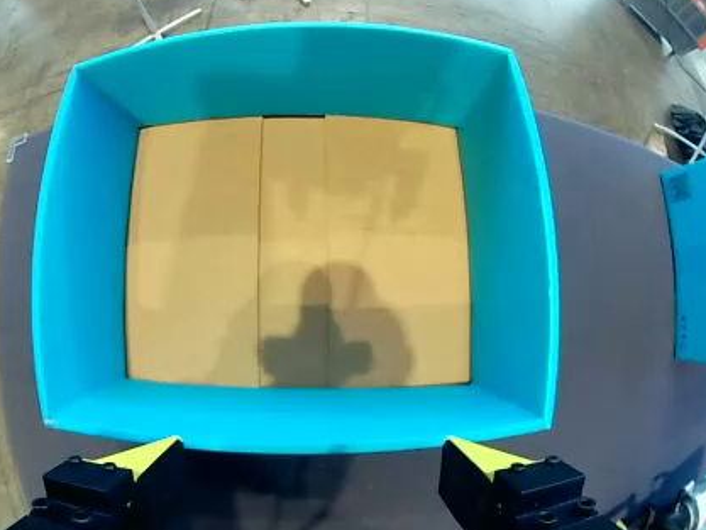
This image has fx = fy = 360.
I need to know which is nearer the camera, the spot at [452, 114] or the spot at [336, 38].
Looks like the spot at [336, 38].
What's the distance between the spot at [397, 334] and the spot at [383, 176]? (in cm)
~15.7 cm
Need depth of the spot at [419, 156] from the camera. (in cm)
That's 36.4 cm.
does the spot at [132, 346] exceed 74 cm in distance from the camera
no
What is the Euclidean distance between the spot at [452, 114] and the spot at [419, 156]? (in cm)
Close to 6.1 cm.
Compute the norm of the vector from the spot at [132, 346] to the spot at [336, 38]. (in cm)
34.2 cm or so.
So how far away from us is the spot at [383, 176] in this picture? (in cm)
The camera is 35.7 cm from the spot at [383, 176].
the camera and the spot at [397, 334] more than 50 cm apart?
no
